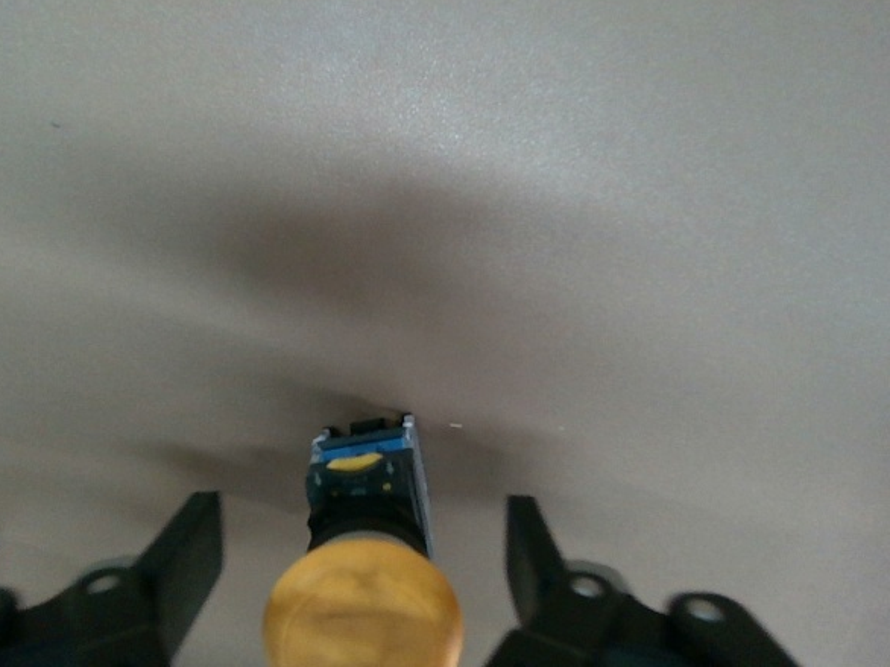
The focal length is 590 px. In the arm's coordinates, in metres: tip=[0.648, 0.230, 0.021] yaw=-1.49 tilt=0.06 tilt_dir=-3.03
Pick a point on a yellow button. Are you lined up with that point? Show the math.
Yellow button: at (365, 599)
Spot straight below the gripper: (373, 478)
Gap right in the picture ~ 0.002 m
Gap up in the picture ~ 0.015 m (as if seen from straight overhead; perspective puts the point's pixel below the landing spot)
Picture right, in the arm's axes = (cos(yaw), sin(yaw)) = (cos(-1.49), sin(-1.49)) = (0.081, -0.997)
Picture up, in the arm's axes = (-sin(yaw), cos(yaw)) = (0.997, 0.081)
Move = gap right * picture right + gap up * picture up = 0.002 * (0.081, -0.997) + 0.015 * (0.997, 0.081) = (0.015, -0.001) m
Target = tip + move = (0.648, 0.230) + (0.015, -0.001) = (0.663, 0.229) m
Distance to move = sqrt(0.015**2 + (-0.001)**2) = 0.015 m
Lined up (within 0.02 m)? 0.015 < 0.02, so yes
